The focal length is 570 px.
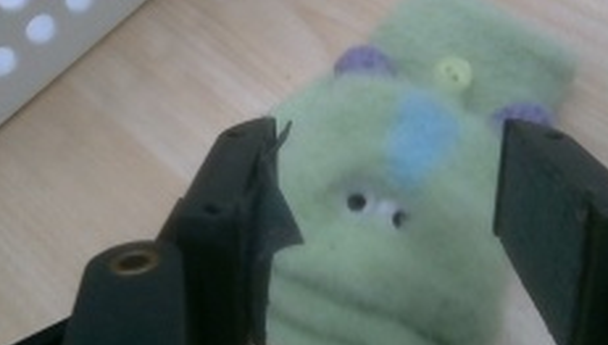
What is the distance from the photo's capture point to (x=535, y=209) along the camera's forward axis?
0.086 metres

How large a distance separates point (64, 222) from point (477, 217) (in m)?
0.118

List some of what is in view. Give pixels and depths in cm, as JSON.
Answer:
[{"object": "face mitten", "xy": [406, 230], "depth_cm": 13.4}]

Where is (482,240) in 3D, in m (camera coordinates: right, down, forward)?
(0.041, 0.015, 0.130)

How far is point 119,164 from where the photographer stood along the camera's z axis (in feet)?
0.586

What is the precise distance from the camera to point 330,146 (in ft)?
0.464

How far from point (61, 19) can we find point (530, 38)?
5.59 inches

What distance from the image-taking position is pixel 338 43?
18.7 cm

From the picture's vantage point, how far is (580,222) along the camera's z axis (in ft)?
0.235

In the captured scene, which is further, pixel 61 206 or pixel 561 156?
pixel 61 206

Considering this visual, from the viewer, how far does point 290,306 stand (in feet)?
0.445

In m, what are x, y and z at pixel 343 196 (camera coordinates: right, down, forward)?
(0.010, 0.006, 0.139)

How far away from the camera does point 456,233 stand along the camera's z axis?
5.14 inches

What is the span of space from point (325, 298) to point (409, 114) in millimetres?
49

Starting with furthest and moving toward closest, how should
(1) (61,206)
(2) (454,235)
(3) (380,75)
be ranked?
(1) (61,206) → (3) (380,75) → (2) (454,235)

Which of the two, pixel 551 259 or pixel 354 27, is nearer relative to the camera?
pixel 551 259

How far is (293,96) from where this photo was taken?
0.562 ft

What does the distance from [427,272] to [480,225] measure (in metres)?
0.017
